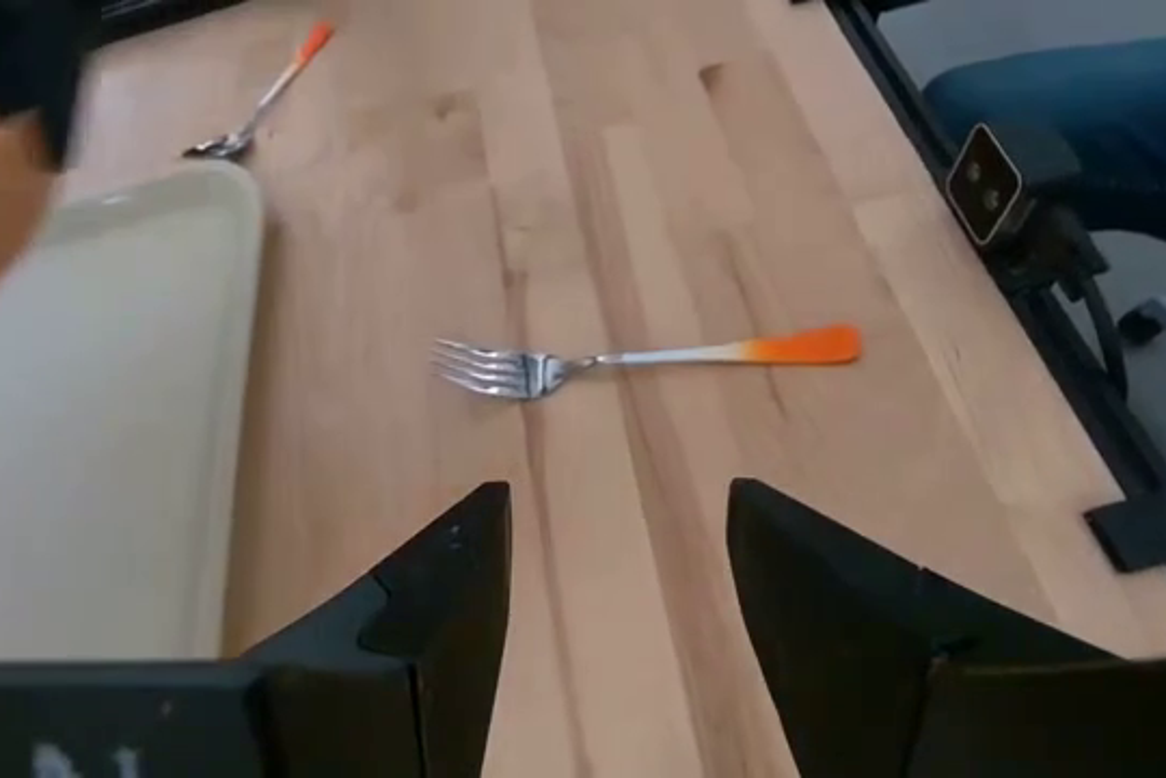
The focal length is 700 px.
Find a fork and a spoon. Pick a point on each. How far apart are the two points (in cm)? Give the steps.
Fork: pixel (499, 374), depth ≈ 35.8 cm
Spoon: pixel (227, 150), depth ≈ 49.4 cm
Offset in the image plane ≈ 26.2 cm
Depth offset = 49.4 − 35.8 = 13.6 cm
Straight-line distance = √(offset in the image plane² + depth offset²) = √(26.2² + 13.6²) = 29.5 cm
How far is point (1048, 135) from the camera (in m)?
0.299
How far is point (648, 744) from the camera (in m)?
0.265
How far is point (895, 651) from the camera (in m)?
0.063
